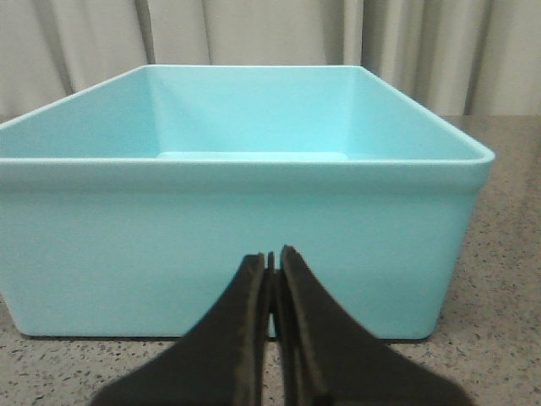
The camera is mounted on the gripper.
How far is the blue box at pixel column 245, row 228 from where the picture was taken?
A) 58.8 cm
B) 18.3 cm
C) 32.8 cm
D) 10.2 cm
B)
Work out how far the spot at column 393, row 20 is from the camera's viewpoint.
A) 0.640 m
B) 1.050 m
A)
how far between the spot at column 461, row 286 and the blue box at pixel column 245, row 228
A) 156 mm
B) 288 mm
A)
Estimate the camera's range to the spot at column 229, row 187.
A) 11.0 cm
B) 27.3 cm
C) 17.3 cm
C)
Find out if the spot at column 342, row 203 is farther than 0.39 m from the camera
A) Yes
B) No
B)
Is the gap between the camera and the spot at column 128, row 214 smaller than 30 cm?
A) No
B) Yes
B)
